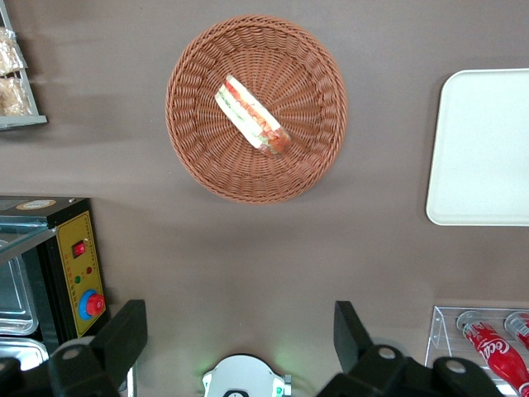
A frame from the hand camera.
Input: Operator question: how far should I jog the arm left/right and up/down to center on the reddish-brown woven basket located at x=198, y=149?
A: 4.2 in right / 3.1 in up B: 4.2 in left / 3.1 in up C: 4.2 in right / 3.1 in down D: 4.2 in left / 3.1 in down
Output: B: 4.2 in left / 3.1 in up
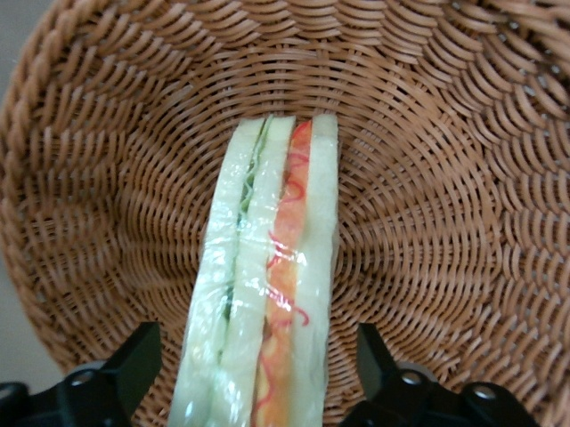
Input: Operator question: how far should I jog the arm left/right and up/down to center on the sandwich located at x=267, y=294?
A: 0.2 in right / 1.3 in down B: 0.2 in right / 1.3 in up
Output: B: 0.2 in right / 1.3 in up
